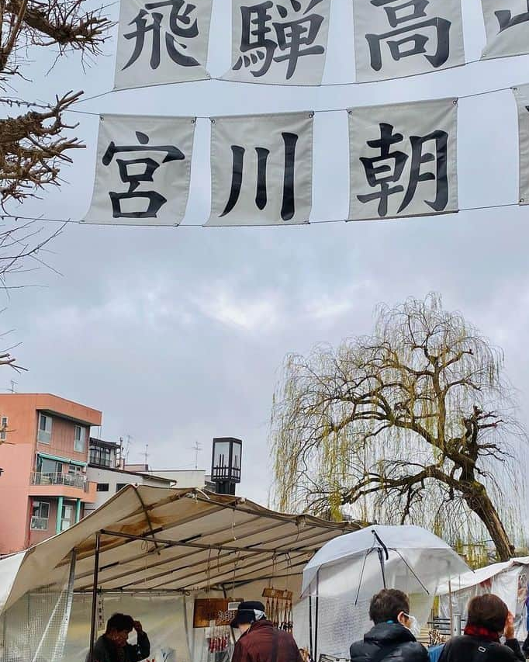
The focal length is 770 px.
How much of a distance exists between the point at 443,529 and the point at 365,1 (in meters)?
13.5

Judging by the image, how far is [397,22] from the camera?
6730mm

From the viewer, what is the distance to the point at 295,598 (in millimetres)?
11458

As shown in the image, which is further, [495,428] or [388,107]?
[495,428]

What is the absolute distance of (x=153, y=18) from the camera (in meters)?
7.36

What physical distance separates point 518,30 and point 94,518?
16.5 feet

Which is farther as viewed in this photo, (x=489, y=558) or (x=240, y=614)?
(x=489, y=558)

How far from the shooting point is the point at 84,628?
336 inches

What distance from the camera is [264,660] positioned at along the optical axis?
566 centimetres

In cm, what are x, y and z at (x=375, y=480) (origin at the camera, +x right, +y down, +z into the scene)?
(265, 355, 1803)

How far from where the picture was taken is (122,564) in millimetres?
7943

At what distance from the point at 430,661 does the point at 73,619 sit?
5490 millimetres

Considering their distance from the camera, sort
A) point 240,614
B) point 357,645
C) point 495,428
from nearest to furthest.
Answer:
1. point 357,645
2. point 240,614
3. point 495,428

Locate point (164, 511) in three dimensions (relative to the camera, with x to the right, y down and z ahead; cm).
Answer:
(-83, 149, 633)

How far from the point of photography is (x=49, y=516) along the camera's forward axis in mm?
47763

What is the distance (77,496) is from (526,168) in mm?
45689

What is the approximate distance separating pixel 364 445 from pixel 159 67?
12682mm

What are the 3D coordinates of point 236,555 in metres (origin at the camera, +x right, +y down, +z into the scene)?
(-0.36, 2.93, 9.88)

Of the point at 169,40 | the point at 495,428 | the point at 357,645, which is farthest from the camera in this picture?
the point at 495,428

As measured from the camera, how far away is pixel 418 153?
21.3ft

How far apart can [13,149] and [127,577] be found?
4721mm

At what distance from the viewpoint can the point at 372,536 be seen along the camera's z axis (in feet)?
28.7

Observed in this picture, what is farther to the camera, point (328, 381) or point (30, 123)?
point (328, 381)
